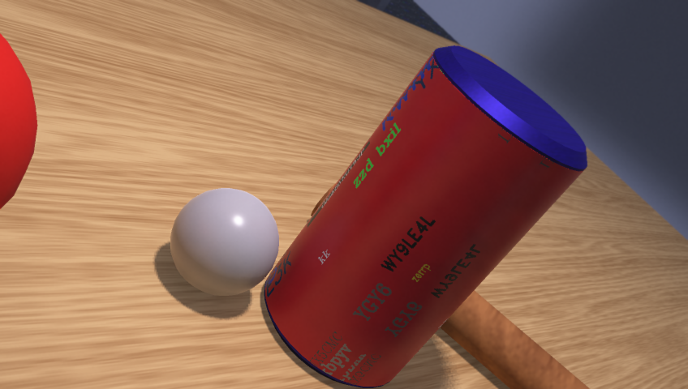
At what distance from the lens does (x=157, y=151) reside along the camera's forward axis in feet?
1.08

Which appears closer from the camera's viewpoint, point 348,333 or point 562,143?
point 562,143

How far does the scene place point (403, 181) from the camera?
0.24m

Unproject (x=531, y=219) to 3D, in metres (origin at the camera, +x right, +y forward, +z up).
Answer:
(0.063, 0.244, -0.008)

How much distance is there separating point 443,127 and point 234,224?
79 mm

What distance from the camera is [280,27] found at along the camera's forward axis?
0.58 meters

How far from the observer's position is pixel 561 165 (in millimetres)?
229

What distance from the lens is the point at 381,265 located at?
0.810ft

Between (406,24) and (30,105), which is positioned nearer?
(30,105)

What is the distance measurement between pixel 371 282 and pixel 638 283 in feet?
1.42

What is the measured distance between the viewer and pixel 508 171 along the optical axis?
0.23 metres

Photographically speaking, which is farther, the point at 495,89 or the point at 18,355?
the point at 495,89

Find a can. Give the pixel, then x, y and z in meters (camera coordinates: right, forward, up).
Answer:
(420, 218), at (0.025, 0.238, -0.008)

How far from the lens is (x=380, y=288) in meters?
0.25

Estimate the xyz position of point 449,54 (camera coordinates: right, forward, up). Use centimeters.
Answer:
(3.5, 24.0, 4.7)

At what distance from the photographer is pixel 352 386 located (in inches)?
10.96

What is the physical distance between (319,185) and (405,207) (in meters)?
0.16

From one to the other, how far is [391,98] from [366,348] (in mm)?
374
